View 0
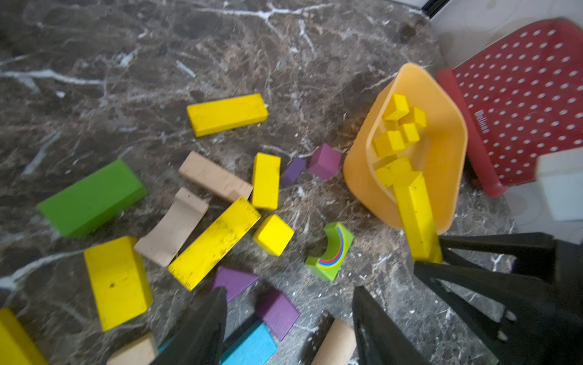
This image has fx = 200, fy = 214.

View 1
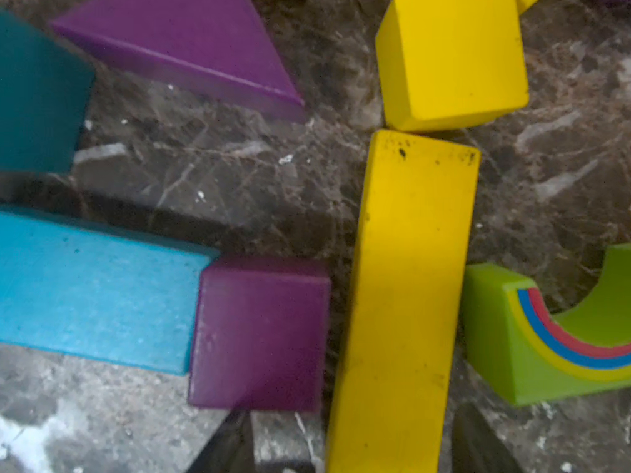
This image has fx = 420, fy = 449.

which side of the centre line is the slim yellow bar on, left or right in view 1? right
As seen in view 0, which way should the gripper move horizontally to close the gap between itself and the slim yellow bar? left
